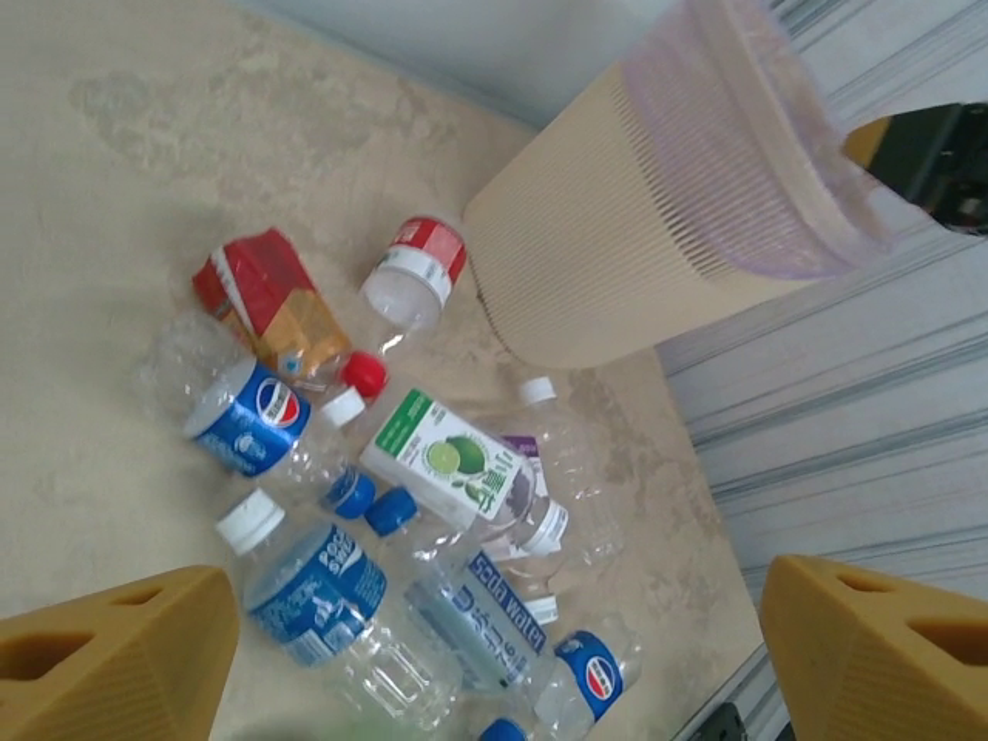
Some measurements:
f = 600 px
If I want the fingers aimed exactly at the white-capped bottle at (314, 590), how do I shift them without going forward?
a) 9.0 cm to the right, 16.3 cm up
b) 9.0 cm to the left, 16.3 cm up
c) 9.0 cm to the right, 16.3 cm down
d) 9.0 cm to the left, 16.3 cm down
d
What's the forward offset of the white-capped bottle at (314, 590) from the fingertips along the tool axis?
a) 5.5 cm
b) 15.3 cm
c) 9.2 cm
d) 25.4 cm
b
